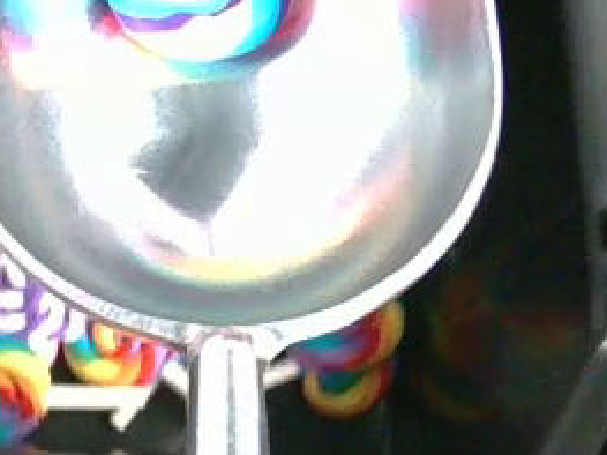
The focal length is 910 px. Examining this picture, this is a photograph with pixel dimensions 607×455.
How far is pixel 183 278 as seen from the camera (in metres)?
0.09

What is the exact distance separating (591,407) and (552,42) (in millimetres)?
57

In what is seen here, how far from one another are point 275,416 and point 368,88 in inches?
3.99

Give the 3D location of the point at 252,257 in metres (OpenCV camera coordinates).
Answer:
(-0.005, 0.003, 0.095)

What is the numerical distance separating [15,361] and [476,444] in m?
0.09

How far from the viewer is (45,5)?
0.10 metres

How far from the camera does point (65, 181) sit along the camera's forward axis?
9.6 centimetres

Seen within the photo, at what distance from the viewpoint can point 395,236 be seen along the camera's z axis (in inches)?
3.60

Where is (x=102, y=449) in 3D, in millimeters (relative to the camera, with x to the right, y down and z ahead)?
(-40, 44, 178)

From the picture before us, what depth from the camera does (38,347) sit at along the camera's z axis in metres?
0.17

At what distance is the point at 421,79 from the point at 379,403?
107 millimetres

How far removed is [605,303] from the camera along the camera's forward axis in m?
0.13

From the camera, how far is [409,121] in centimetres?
9.8

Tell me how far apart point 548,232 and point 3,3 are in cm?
8.7

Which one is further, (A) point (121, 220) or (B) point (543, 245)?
(B) point (543, 245)

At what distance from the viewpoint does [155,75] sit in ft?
0.35

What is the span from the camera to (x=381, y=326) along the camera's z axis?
0.18 m

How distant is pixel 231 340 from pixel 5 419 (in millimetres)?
105

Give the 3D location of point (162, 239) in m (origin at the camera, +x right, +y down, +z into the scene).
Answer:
(-0.015, 0.001, 0.096)
